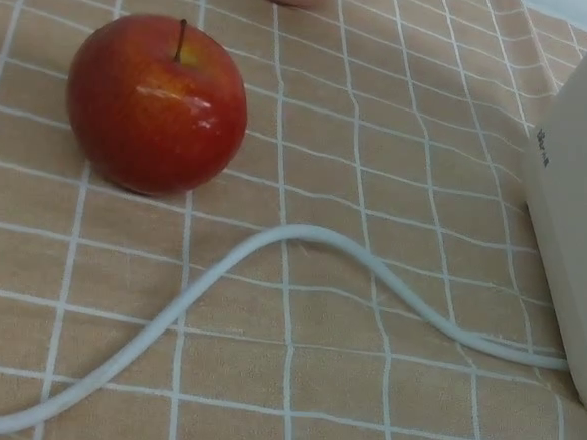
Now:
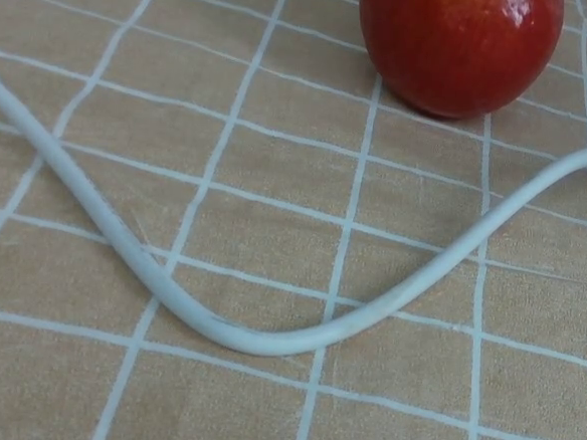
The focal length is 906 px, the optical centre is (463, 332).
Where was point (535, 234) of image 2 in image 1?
[227, 300]
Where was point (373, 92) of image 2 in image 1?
[83, 173]
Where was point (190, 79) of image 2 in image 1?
out of view
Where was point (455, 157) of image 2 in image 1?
[159, 231]
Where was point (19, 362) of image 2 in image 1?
out of view
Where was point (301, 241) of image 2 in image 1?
[21, 327]
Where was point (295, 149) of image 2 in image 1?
[13, 238]
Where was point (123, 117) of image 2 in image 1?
out of view
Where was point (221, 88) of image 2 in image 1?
out of view
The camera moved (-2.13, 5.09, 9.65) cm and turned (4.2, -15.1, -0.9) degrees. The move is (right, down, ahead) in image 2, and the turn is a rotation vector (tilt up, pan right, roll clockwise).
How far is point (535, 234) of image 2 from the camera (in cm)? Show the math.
Match in image 1: (227, 300)
Lens distortion: small
With the camera's turn undone = (227, 300) rotated by (-4.2, 15.1, 0.9) degrees = (471, 365)
Parallax in y = 365 − 234 = 131 px
Pixels from centre = 365 − 332 = 33 px
Depth = (focal length × move down − pixels from centre × move ahead) / parallax = (906 × 5.09 − 33 × 9.65) / 131 = (4611.54 − 318.45) / 131 = 4293.09 / 131 = 32.8 cm
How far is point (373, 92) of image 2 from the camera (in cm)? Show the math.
Match in image 1: (83, 173)
Lens distortion: small
With the camera's turn undone = (83, 173) rotated by (-4.2, 15.1, 0.9) degrees = (345, 246)
Parallax in y = 246 − 92 = 154 px
Pixels from centre = 246 − 332 = -86 px
Depth = (focal length × move down − pixels from centre × move ahead) / parallax = (906 × 5.09 − (-86) × 9.65) / 154 = (4611.54 − (-829.9)) / 154 = 5441.44 / 154 = 35.3 cm
